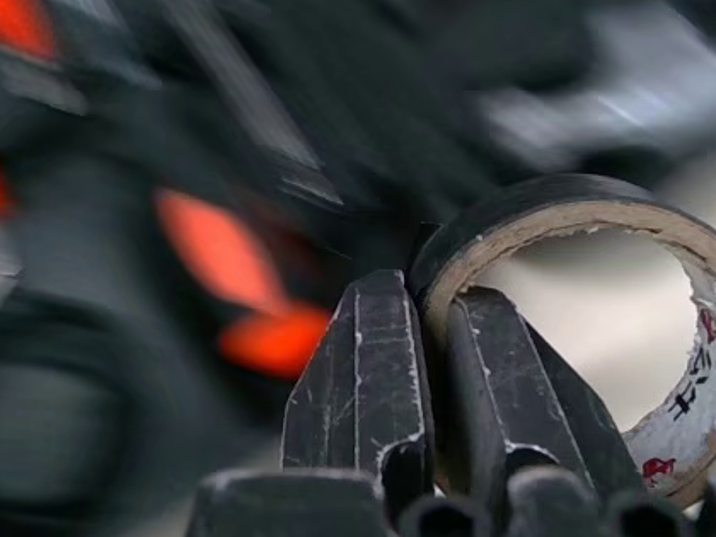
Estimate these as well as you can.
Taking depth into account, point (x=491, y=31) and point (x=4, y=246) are 13 cm apart.
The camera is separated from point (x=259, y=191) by 17 cm.
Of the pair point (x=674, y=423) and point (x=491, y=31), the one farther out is point (x=491, y=31).
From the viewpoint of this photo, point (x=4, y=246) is 16 cm away.
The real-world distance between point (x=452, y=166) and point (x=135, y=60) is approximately 9 cm.
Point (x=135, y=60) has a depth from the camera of 18 cm.
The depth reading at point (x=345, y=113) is 17 cm.
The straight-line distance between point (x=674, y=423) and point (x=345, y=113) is 10 cm.
